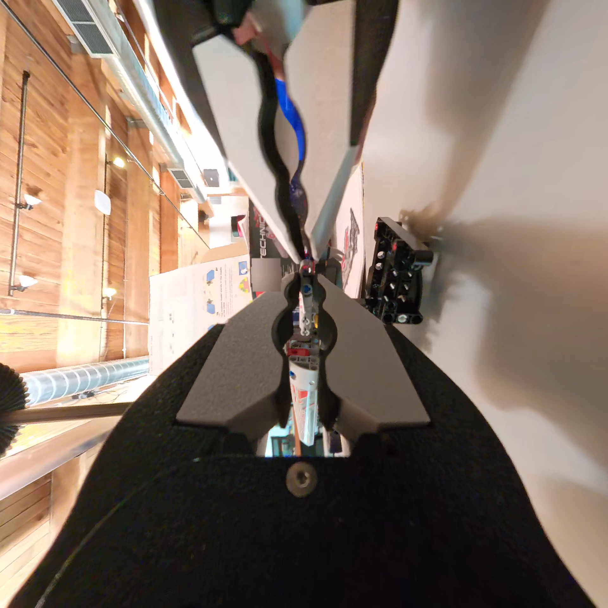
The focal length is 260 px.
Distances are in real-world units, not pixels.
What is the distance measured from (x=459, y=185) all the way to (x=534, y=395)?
0.314 ft

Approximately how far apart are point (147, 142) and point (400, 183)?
6.12 metres

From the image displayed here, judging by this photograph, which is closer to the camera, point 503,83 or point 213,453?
point 213,453

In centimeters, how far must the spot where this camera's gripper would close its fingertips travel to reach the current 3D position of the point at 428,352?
9.0

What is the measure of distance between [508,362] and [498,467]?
6.2 cm

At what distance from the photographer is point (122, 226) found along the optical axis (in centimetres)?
431.4

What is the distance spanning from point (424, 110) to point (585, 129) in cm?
9.9

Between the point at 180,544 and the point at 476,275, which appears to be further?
the point at 476,275

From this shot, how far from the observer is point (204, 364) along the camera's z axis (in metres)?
0.08

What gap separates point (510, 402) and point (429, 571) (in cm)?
8.9

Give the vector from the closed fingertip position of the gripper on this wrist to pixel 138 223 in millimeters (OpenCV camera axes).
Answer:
(-2925, -1410, 4357)

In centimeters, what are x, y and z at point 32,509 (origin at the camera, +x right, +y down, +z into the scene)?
(-275.5, 209.3, 259.1)

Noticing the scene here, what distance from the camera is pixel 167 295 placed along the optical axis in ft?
2.27

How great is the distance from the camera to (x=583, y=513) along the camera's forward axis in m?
0.08

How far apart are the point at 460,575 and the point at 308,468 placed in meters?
0.03

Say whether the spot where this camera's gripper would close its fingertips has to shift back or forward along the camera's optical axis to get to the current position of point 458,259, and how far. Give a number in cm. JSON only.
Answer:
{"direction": "back", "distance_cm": 2.6}

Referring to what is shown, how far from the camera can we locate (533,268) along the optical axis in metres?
0.09

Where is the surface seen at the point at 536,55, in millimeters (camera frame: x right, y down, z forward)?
(77, -82, 84)

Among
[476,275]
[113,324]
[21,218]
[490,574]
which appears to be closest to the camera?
[490,574]

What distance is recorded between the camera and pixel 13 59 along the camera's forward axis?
2.64 metres

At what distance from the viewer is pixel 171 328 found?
0.67 meters

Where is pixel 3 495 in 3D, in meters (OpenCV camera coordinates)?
(-1.751, 1.113, 1.486)

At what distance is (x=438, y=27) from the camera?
13.2 cm

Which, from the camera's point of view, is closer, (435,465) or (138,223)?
(435,465)

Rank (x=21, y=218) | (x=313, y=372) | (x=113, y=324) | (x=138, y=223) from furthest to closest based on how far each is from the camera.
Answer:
(x=138, y=223)
(x=113, y=324)
(x=21, y=218)
(x=313, y=372)

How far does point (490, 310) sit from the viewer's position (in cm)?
10.9

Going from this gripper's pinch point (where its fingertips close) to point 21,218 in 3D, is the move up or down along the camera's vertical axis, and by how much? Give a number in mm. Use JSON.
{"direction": "up", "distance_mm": 873}
